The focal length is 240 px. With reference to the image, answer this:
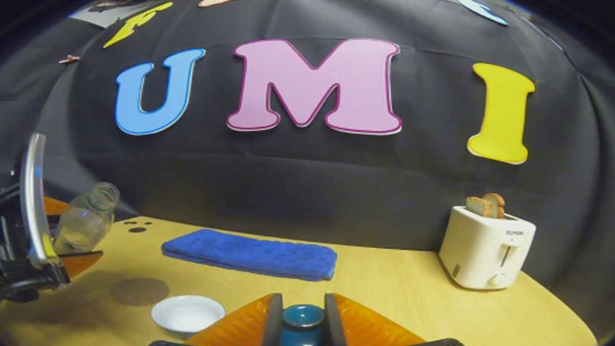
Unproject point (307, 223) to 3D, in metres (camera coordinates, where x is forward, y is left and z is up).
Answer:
(0.548, -0.001, -0.137)

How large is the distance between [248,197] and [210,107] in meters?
0.279

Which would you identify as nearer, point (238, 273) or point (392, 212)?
point (238, 273)

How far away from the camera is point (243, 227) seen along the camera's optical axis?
1.896 ft

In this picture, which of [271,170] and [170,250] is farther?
[271,170]

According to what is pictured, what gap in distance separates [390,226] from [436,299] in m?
0.252

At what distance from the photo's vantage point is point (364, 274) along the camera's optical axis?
15.04 inches

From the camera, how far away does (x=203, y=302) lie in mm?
220

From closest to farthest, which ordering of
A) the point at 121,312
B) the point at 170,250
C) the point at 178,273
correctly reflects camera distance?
the point at 121,312 < the point at 178,273 < the point at 170,250

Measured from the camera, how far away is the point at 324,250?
46.2cm

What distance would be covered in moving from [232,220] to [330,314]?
0.525 m

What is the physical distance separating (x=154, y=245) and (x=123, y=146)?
417mm

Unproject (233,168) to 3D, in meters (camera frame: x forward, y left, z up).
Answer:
(0.546, 0.177, 0.018)

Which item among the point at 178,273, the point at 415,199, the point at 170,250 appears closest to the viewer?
the point at 178,273

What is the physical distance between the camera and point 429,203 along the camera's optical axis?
1.617 feet

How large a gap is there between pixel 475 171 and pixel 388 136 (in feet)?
0.807

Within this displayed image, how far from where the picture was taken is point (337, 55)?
456mm

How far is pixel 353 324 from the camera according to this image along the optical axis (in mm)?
88

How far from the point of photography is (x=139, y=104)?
0.538 meters

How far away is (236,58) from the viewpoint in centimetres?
48.9

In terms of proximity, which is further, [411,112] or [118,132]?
[118,132]

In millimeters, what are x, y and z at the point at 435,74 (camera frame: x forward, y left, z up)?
(427, -297, 290)

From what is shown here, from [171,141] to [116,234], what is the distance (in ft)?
1.146
